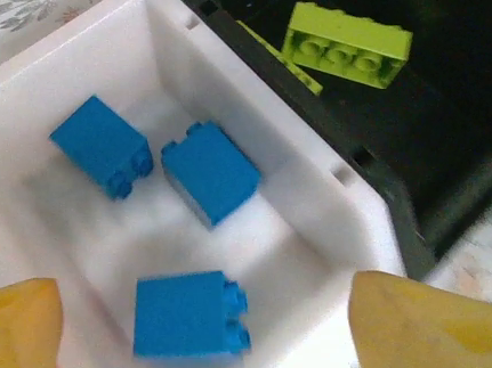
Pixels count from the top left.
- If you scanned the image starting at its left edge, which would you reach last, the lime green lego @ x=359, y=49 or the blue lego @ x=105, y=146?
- the lime green lego
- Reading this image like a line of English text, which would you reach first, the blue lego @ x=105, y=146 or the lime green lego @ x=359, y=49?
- the blue lego
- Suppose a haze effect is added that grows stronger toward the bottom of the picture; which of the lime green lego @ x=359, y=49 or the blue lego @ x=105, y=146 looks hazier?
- the blue lego
